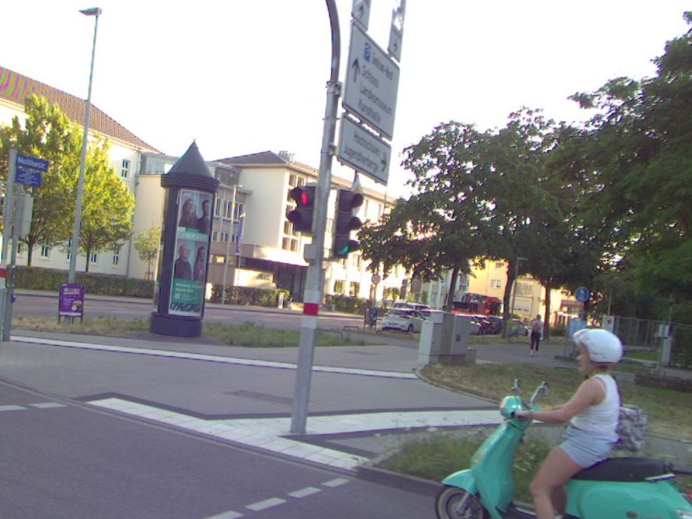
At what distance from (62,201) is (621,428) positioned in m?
42.5

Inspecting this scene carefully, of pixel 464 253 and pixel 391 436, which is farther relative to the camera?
pixel 464 253

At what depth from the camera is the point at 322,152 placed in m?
9.19

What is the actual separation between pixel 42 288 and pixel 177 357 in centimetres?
2820

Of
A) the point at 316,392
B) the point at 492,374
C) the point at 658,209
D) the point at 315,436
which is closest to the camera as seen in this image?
the point at 315,436

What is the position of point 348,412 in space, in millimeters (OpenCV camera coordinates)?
(17, 2167, 10843)

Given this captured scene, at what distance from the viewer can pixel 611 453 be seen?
530cm

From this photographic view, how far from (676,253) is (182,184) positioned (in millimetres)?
12075

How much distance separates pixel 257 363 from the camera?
16050 millimetres

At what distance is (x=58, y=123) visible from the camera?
44.2 meters

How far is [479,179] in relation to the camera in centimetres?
3778

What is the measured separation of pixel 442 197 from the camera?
3349 centimetres

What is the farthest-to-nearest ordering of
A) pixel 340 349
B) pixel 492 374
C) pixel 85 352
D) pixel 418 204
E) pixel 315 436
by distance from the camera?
pixel 418 204 > pixel 340 349 > pixel 492 374 > pixel 85 352 > pixel 315 436

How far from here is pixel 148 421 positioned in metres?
8.67

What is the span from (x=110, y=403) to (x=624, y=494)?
21.6 feet

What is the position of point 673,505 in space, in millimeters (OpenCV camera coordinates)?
(2103, 1562, 5123)

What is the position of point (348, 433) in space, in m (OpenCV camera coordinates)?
(0.02, 2.12, 9.29)

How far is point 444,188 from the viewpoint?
36.9 m

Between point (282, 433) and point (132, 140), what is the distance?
6758 cm

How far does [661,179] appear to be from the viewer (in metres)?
17.3

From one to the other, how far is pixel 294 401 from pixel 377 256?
24916 mm

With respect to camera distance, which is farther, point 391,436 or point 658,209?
point 658,209

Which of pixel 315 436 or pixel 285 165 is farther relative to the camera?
pixel 285 165
